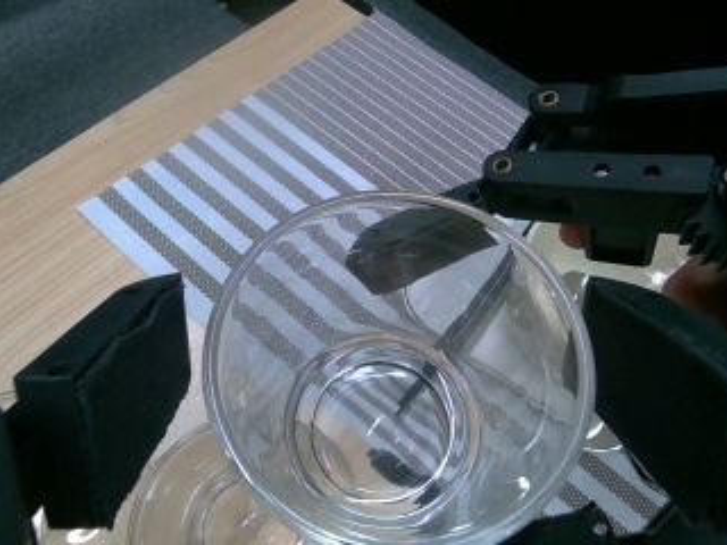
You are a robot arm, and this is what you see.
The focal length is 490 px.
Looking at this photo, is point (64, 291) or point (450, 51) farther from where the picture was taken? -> point (450, 51)
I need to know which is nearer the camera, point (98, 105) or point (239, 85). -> point (239, 85)
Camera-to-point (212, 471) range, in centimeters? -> 23.9
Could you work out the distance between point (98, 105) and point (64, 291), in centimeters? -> 104.1
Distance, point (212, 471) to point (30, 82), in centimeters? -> 125.4
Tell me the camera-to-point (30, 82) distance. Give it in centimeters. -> 111.4
